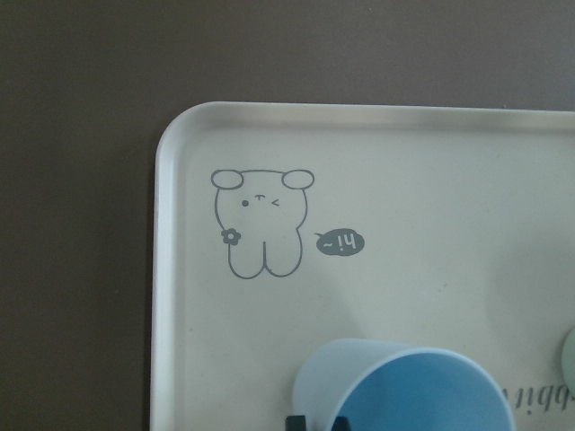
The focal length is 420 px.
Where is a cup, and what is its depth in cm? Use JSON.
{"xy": [447, 403], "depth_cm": 20.6}
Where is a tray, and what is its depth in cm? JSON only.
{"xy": [316, 224], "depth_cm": 24.4}
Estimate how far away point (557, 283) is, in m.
0.26
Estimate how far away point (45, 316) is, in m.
0.22
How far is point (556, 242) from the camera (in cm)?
26.2
